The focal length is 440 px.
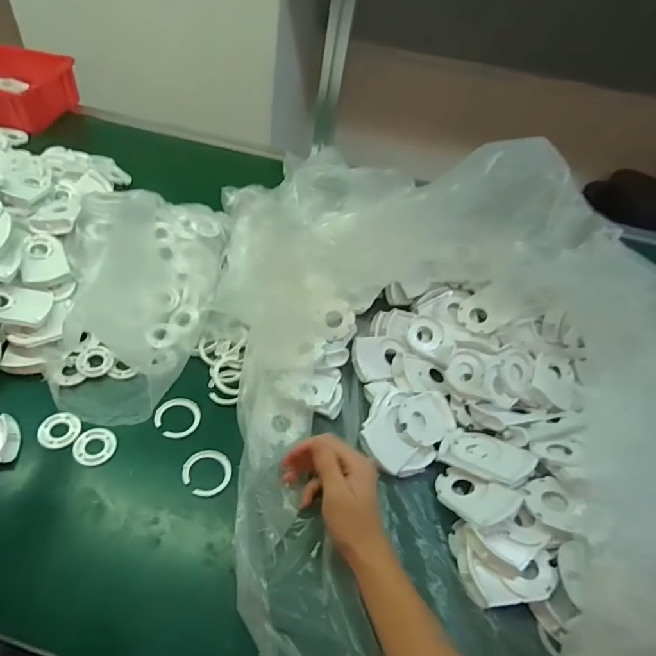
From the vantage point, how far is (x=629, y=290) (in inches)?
22.60

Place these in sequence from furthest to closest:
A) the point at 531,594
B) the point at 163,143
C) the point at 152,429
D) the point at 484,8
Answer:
the point at 484,8
the point at 163,143
the point at 152,429
the point at 531,594

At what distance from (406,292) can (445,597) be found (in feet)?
1.339

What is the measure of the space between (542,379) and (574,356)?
6.8cm

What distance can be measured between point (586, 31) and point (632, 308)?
67.18 inches

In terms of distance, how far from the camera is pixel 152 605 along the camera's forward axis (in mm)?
371

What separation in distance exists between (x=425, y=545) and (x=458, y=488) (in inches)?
3.59

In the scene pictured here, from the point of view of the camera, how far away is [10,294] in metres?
0.514

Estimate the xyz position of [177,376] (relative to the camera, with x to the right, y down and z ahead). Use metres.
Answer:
(-0.191, 0.062, 0.531)

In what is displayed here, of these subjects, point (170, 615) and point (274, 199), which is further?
point (274, 199)

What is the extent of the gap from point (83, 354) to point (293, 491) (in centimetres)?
31.7

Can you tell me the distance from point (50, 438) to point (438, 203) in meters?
0.555

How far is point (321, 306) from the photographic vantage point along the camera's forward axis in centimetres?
59.5

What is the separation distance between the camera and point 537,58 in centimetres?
190.8

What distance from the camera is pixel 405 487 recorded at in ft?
1.619

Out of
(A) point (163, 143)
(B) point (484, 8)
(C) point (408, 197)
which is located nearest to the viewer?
(C) point (408, 197)

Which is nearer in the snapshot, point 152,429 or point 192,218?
point 152,429

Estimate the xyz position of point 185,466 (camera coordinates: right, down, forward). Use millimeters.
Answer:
(-157, 152, 455)

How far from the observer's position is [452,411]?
0.560 m

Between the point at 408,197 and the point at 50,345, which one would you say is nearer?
the point at 50,345

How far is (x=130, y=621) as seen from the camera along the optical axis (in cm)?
35.9

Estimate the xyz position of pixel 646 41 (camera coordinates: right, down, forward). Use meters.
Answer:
(1.057, -0.956, 1.695)

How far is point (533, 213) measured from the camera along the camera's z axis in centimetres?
58.3
